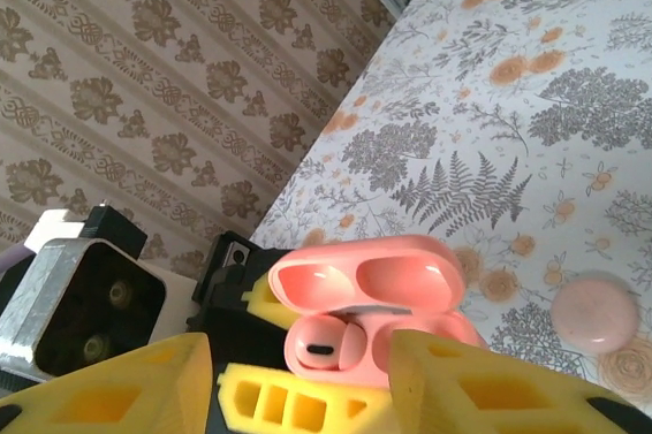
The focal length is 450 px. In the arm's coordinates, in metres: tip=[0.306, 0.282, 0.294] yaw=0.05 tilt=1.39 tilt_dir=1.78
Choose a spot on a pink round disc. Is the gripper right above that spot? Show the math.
Pink round disc: pixel (594, 314)
Going straight down, the gripper lands: below the image
Gap right in the image ≈ 0.030 m
Gap up in the image ≈ 0.118 m
Image right, in the arm's axes = (cos(yaw), sin(yaw)) = (cos(0.05), sin(0.05)) = (0.999, 0.050)
Image up, in the arm's axes = (-sin(yaw), cos(yaw)) = (-0.050, 0.999)
Move = gap right × image right + gap up × image up = 0.030 × (0.999, 0.050) + 0.118 × (-0.050, 0.999) = (0.024, 0.119) m
Goal = tip + move = (0.306, 0.282) + (0.024, 0.119) = (0.330, 0.401) m
Length of the move = √(0.024² + 0.119²) = 0.121 m
Lined up (within 0.02 m)? 0.121 ≥ 0.02, so no
